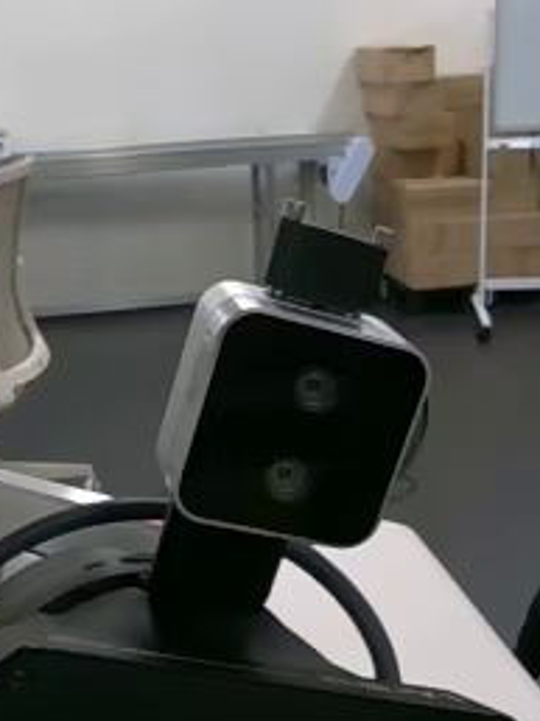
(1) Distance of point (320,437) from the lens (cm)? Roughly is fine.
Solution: I'd say 20 cm.
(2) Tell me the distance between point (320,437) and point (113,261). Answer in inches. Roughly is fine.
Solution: Around 194 in.
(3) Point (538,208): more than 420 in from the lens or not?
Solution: No.
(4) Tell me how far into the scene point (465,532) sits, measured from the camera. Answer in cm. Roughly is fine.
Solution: Somewhere near 287 cm.
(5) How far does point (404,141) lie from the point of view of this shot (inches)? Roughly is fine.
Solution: That's 194 in.
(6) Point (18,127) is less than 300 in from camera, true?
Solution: Yes.
